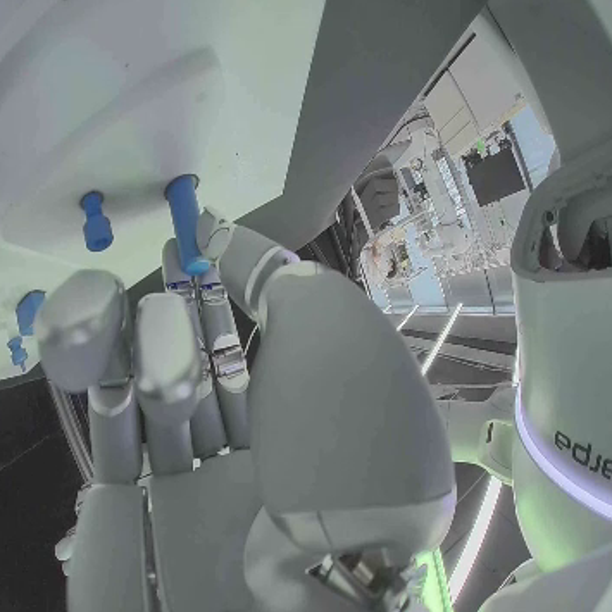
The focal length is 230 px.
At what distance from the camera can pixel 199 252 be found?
4.38 inches

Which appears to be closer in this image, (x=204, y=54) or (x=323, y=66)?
(x=204, y=54)

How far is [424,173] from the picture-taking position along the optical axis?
8.178 ft

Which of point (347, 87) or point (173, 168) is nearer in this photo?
point (173, 168)

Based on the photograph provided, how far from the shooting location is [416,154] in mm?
2206

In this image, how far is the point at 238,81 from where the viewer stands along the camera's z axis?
83 millimetres

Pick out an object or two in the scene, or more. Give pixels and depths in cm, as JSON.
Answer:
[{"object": "blue peg", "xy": [185, 211], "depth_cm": 10.8}]

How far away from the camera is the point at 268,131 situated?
130 mm

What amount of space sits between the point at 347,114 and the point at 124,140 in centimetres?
16.3

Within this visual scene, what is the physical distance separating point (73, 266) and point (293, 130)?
166 millimetres

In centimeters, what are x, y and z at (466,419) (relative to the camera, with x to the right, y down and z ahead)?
(30.0, 16.2, 35.7)

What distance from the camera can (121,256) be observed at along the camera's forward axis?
0.430ft

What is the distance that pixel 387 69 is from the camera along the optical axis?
0.433 feet

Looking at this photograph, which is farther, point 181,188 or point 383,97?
point 383,97

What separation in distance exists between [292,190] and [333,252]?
53.5cm

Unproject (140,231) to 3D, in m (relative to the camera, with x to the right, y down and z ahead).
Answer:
(-0.109, -0.041, 0.125)

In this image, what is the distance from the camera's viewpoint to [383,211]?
1.97 m

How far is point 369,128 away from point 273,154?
118mm
